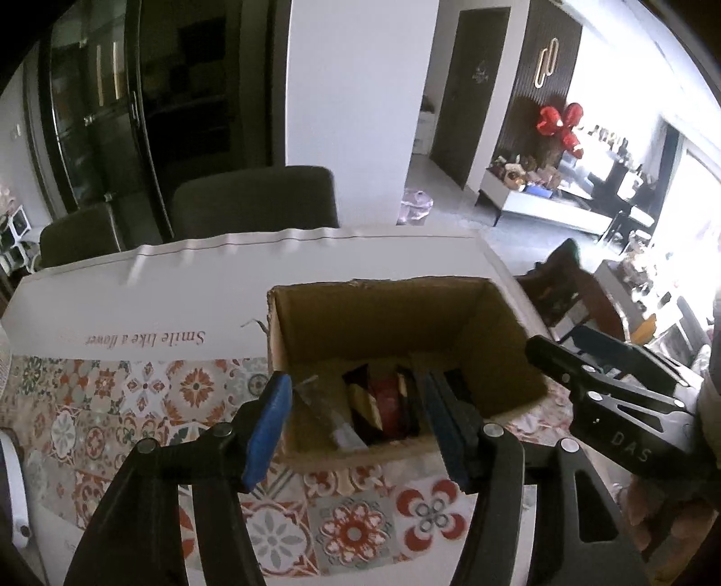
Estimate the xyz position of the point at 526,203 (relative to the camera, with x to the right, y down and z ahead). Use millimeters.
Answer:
(1407, -858, 1889)

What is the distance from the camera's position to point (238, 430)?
0.261 feet

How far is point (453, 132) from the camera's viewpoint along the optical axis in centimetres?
246.7

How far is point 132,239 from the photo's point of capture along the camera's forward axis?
125.0 centimetres

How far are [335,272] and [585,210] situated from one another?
9.864 ft

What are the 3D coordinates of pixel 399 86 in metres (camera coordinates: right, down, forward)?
(0.179, -0.935, 0.892)

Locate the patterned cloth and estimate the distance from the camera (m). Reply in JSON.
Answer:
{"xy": [149, 392], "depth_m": 0.290}

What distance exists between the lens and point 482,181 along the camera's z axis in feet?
6.849

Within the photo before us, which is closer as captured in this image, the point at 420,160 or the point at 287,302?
the point at 287,302

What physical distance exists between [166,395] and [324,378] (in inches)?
8.75

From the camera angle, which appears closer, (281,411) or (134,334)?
(281,411)

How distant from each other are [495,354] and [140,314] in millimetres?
531

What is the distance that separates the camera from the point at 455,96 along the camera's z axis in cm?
223.5

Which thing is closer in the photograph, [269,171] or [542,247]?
[269,171]

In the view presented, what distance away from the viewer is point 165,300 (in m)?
0.394

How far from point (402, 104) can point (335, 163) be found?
0.417 meters

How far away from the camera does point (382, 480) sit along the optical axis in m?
0.267

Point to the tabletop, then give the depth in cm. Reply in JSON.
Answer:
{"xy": [180, 289], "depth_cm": 41.3}

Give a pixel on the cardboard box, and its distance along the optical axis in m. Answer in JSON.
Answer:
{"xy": [397, 361], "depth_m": 0.353}

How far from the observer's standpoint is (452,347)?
1.190 feet

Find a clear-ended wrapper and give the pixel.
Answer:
[325, 415]
